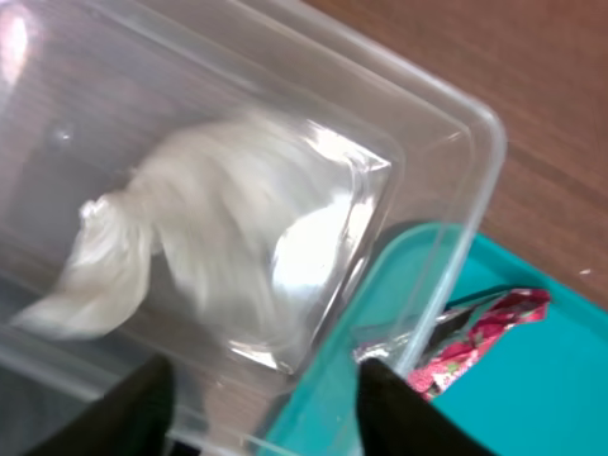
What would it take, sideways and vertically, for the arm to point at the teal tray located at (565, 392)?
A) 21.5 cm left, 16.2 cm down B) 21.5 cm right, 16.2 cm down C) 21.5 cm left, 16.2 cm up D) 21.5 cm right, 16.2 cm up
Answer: B
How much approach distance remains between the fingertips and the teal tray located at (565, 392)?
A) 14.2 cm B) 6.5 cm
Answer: A
